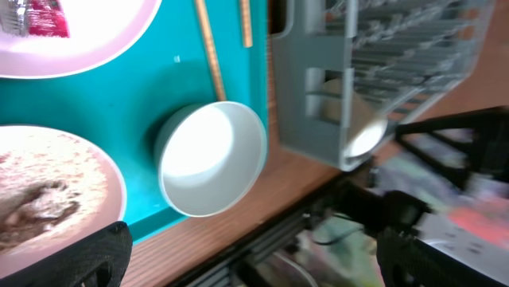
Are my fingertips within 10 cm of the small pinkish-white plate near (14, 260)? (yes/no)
No

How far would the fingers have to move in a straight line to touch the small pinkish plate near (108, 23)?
~19 cm

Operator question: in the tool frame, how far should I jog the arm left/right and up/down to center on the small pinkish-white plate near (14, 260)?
17 cm left, 8 cm down

